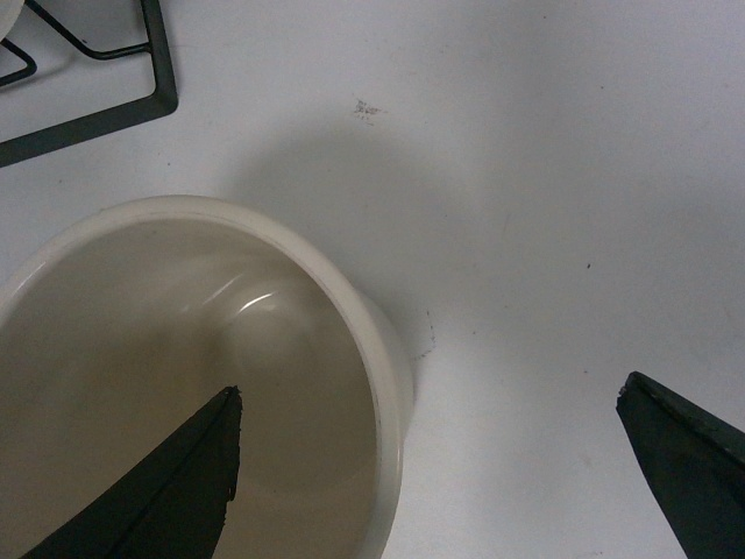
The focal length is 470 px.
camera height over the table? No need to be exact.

17 cm

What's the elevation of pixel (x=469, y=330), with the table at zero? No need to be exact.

0 cm

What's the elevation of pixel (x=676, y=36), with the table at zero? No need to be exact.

0 cm

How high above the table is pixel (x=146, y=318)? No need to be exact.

4 cm

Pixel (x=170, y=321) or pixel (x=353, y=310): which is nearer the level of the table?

pixel (x=170, y=321)

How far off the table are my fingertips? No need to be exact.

7 cm

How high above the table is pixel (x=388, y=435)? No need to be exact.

8 cm

